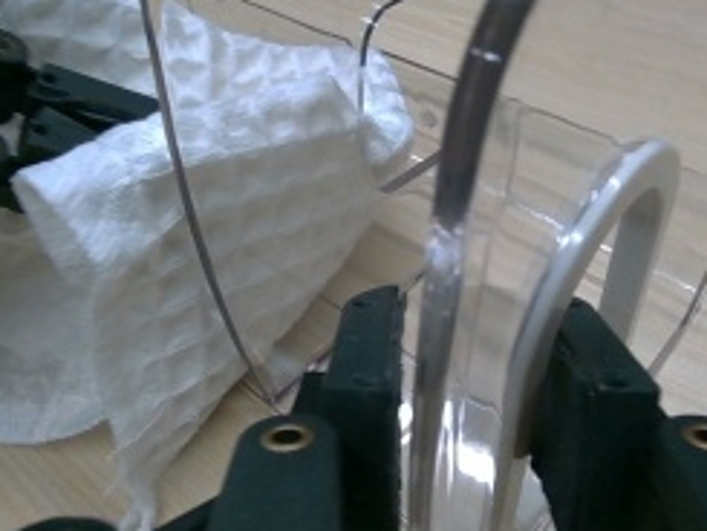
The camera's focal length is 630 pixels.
**Question:** How far does the surface at (255, 298) lie from the point of view of this shot?
**Answer:** 172 mm

**Question:** the depth at the surface at (393, 1)?
**Answer:** 378 mm

**Question:** From the camera, how far is the surface at (379, 336)?
**Answer:** 82 mm

**Question:** distance from camera to the surface at (341, 292)?
**Answer:** 217 mm

